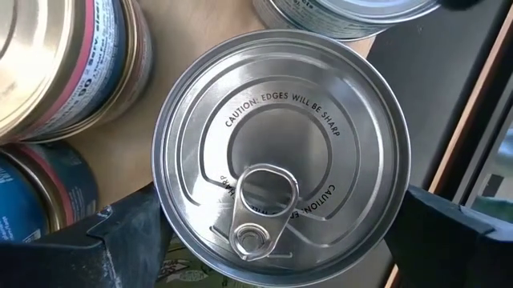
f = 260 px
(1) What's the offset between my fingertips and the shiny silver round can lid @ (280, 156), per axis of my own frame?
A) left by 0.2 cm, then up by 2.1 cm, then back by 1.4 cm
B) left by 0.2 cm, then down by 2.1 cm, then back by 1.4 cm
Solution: A) left by 0.2 cm, then up by 2.1 cm, then back by 1.4 cm
